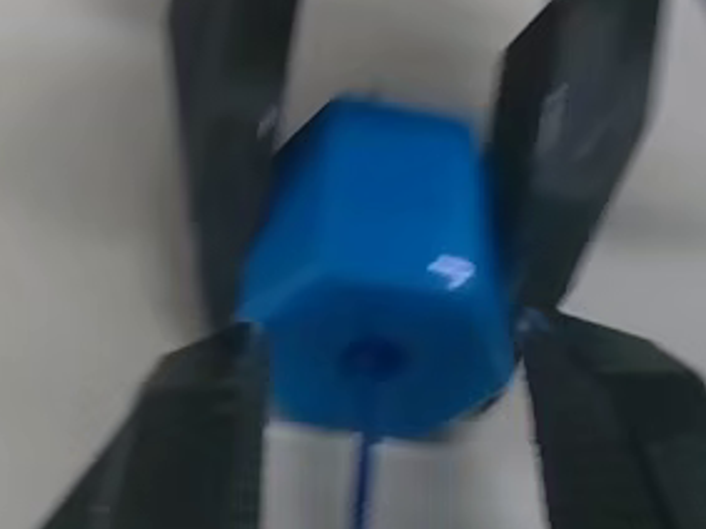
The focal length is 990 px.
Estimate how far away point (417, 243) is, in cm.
10.8
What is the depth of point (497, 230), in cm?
12.0
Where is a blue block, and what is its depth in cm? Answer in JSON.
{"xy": [372, 288], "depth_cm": 10.5}
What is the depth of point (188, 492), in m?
0.069
